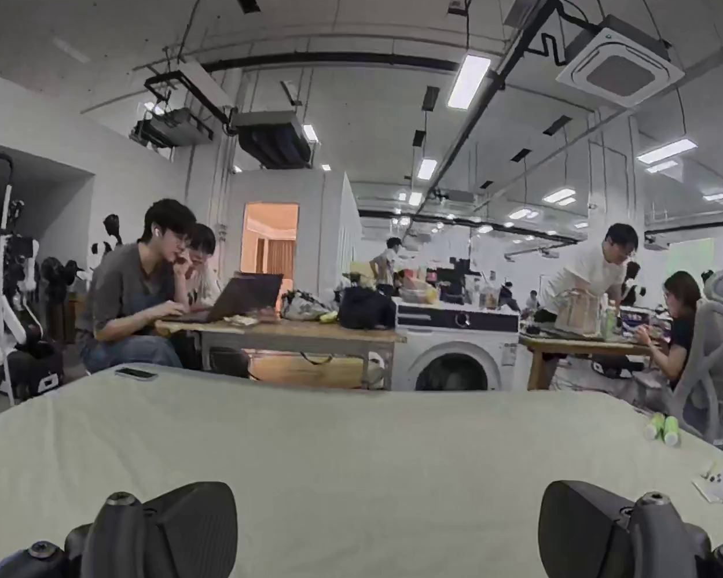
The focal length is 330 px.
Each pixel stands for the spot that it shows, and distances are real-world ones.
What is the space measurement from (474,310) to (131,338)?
148.7 centimetres

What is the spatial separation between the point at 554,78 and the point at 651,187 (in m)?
3.319

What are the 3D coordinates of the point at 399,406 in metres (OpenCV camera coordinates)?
(0.112, 0.352, 0.942)

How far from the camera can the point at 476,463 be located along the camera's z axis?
23.17 inches

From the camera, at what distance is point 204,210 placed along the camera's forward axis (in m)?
5.623

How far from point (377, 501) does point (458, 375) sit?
3.520 ft

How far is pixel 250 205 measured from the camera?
20.415ft

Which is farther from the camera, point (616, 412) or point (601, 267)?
point (601, 267)

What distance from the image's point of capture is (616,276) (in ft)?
5.653

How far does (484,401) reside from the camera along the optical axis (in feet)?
3.295

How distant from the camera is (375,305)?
1.370 metres

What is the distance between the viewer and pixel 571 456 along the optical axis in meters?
0.591

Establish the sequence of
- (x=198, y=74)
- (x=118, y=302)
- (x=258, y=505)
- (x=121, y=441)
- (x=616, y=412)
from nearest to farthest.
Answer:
1. (x=258, y=505)
2. (x=121, y=441)
3. (x=616, y=412)
4. (x=118, y=302)
5. (x=198, y=74)

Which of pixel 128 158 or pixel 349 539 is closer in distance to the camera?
pixel 349 539

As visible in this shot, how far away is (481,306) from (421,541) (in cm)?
122.3

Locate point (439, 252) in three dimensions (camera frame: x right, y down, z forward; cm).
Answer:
(201.9, -98.3, 848.7)

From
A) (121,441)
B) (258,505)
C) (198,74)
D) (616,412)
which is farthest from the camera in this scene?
(198,74)

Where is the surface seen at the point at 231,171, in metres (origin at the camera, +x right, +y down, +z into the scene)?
(-2.612, -2.413, 6.148)

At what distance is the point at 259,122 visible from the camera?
473.5 centimetres

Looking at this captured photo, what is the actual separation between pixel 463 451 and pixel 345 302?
2.926ft

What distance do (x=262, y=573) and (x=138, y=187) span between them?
584.2 centimetres

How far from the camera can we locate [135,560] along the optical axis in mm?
48

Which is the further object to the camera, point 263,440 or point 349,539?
point 263,440
